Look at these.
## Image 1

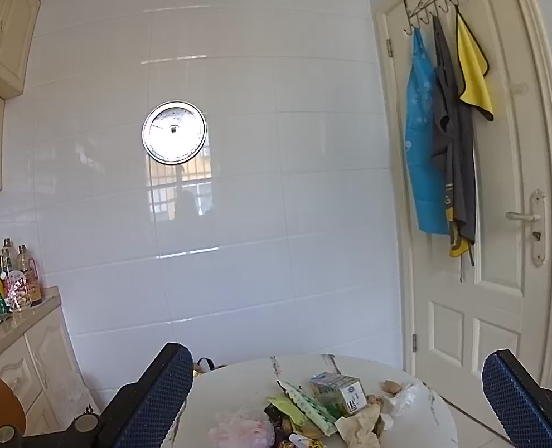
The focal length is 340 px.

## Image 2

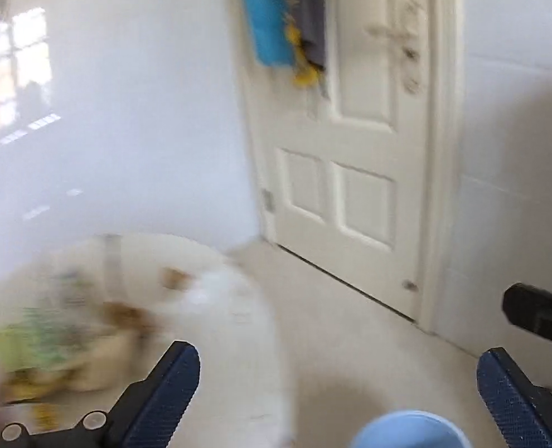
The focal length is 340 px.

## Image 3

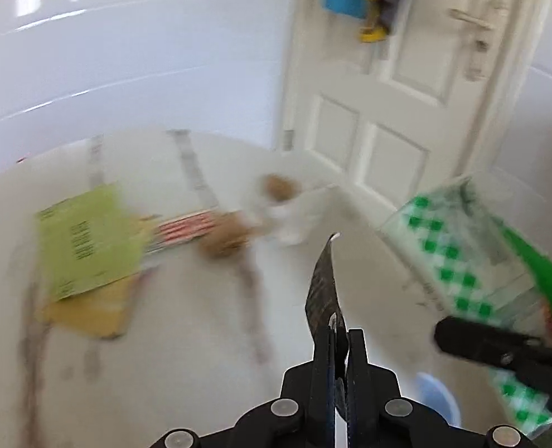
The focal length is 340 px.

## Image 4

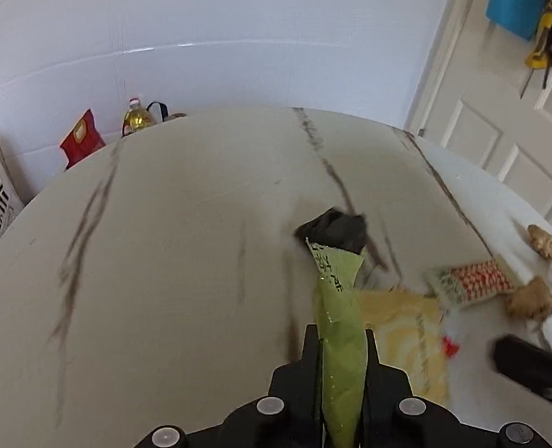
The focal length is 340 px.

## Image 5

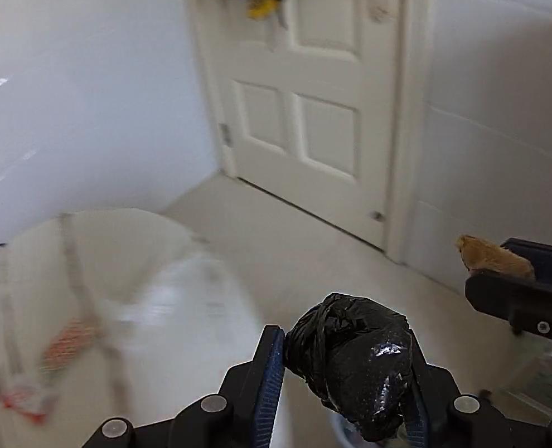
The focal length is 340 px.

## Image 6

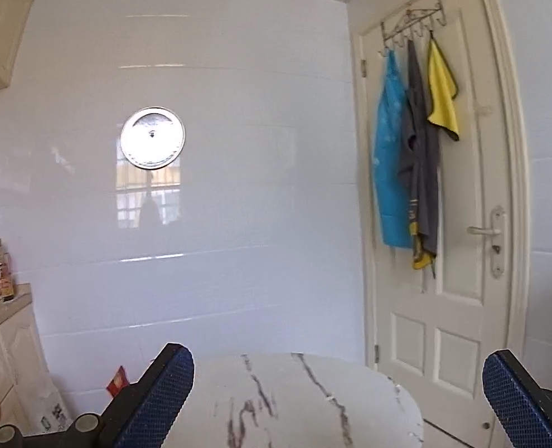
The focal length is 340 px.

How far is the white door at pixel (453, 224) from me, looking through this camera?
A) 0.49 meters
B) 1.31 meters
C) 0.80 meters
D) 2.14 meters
B

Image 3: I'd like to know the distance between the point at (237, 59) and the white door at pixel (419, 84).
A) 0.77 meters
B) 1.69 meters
A

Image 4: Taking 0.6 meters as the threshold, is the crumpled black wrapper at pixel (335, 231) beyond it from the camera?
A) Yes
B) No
B

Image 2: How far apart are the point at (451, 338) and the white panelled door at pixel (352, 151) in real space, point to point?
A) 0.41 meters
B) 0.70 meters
B

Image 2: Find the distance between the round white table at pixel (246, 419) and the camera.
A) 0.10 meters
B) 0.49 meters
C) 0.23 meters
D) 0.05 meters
C

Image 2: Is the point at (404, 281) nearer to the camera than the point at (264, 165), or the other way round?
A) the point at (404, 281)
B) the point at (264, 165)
A

